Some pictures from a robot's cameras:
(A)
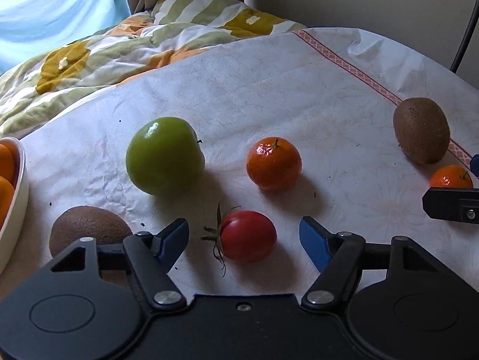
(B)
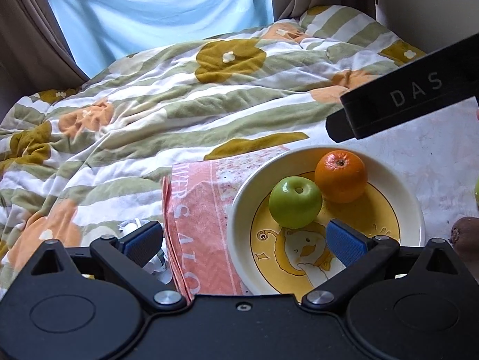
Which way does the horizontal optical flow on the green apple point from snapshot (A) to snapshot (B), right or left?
Right.
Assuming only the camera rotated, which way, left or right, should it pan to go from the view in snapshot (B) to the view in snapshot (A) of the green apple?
Right.
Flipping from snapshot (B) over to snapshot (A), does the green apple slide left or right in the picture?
Left.
